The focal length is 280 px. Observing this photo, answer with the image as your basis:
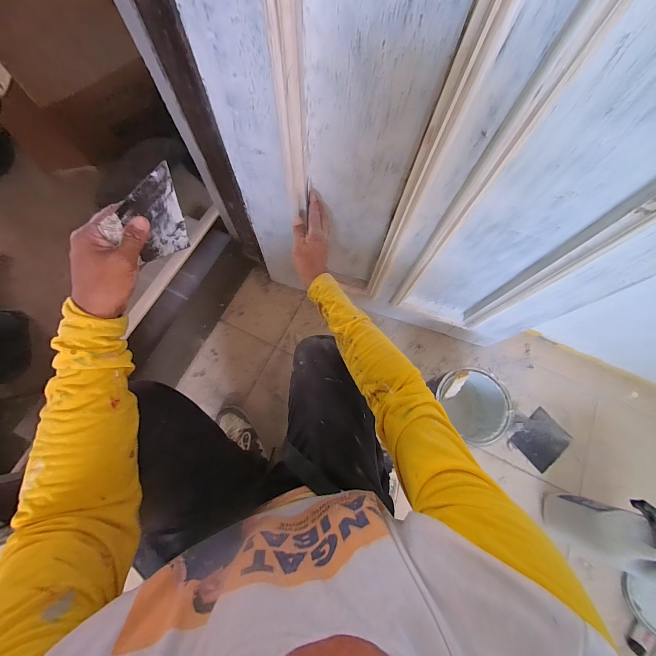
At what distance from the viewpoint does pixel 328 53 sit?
30.4 centimetres

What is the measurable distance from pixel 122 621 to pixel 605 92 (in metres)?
0.592

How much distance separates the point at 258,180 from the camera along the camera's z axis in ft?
1.613

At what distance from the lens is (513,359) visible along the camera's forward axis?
33.09 inches

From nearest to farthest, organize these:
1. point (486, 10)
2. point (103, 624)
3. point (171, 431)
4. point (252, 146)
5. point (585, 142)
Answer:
point (103, 624), point (486, 10), point (585, 142), point (252, 146), point (171, 431)

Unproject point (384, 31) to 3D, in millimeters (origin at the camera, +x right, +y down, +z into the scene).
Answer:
(56, -290, 271)

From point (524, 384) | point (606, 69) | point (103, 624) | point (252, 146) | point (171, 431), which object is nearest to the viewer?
point (103, 624)

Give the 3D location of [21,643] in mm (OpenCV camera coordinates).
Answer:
(-196, 202, 177)

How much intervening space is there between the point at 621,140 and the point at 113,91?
1632 millimetres

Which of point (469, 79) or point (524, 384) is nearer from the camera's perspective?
point (469, 79)

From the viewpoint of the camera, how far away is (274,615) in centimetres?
18.1

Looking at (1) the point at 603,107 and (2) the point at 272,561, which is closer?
(2) the point at 272,561

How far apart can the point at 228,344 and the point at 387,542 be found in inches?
27.83

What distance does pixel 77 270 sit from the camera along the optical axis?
0.953ft

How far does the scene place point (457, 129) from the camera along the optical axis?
301 mm

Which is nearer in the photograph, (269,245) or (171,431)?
(171,431)

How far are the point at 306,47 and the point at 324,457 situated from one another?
1.754ft

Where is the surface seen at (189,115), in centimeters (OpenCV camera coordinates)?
(-23.8, -36.5, 47.6)

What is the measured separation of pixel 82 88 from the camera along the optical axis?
3.485 feet

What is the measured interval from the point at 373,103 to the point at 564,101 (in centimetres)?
19.6

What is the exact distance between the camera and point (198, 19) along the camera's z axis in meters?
0.295

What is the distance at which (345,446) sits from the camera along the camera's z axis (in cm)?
45.4

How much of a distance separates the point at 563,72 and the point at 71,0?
61.71 inches
